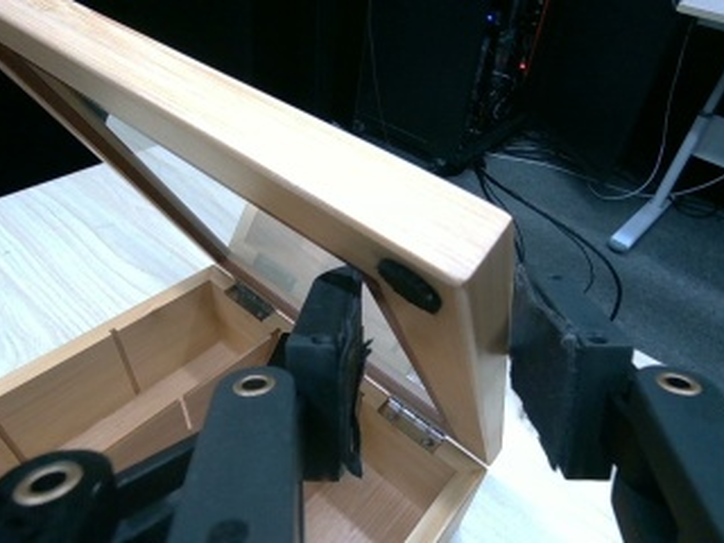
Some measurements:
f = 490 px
Operator: the camera and the spot at (x=605, y=64) more than 3 metres apart?
Robot: Nope.
Operator: Of the spot at (x=555, y=365) and the spot at (x=562, y=213), which is a longer way from the camera?
Robot: The spot at (x=562, y=213).
Operator: Depth estimate for the spot at (x=555, y=238), please.
Robot: About 1.67 metres.
